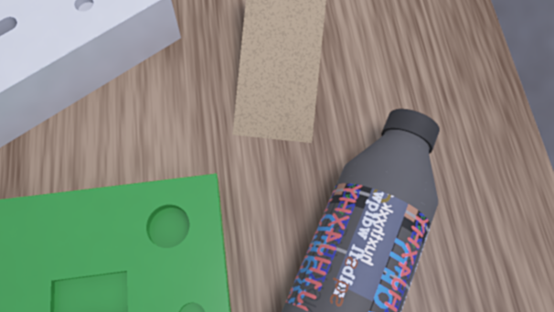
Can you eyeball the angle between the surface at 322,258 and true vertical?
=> 42°
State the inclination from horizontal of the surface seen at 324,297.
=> 27°
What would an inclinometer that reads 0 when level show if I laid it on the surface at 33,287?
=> 0°
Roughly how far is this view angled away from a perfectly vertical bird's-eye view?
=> 18°
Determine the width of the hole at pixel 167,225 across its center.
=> 0.024 m
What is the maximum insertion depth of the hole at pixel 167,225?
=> 0.009 m
